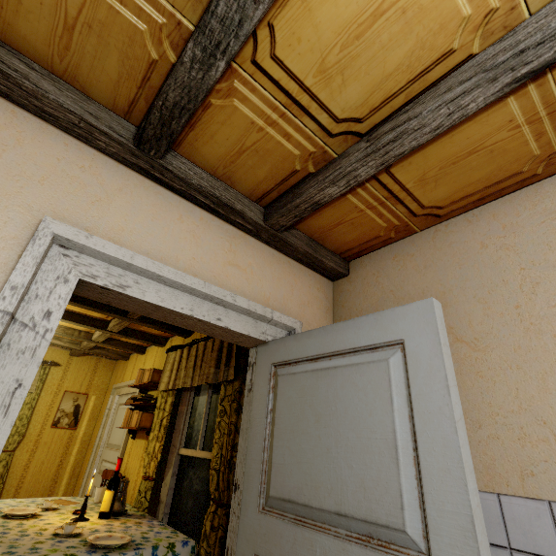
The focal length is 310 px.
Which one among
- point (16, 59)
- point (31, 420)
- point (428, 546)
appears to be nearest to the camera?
point (428, 546)

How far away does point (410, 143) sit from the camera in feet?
4.64

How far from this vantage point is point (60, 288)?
4.18 feet

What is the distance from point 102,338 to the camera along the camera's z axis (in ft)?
15.8

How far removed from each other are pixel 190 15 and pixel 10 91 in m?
0.88

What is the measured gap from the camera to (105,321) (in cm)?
442

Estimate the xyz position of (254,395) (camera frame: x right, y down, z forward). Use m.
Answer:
(-0.14, 0.68, 1.83)

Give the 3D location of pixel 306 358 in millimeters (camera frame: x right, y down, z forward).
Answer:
(147, 420, 1643)

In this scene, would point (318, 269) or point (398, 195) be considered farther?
point (318, 269)

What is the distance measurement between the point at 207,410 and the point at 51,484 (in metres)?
4.33

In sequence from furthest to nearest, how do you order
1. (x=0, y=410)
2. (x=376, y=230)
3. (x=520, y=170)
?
(x=376, y=230) → (x=520, y=170) → (x=0, y=410)

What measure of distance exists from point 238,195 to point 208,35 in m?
0.91

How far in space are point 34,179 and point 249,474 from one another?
1.74 metres

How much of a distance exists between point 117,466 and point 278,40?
3.65 m

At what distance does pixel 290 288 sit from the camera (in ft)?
7.32

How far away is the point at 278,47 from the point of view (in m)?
1.20

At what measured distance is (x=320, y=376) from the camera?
1.52 metres

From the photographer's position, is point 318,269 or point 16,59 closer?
point 16,59

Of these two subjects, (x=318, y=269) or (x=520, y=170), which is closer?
(x=520, y=170)

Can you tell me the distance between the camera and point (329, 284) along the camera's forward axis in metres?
2.57

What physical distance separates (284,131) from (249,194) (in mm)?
506

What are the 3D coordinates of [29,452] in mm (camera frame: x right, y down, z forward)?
(-4276, 2998, 5359)

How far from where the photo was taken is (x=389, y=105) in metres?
1.38
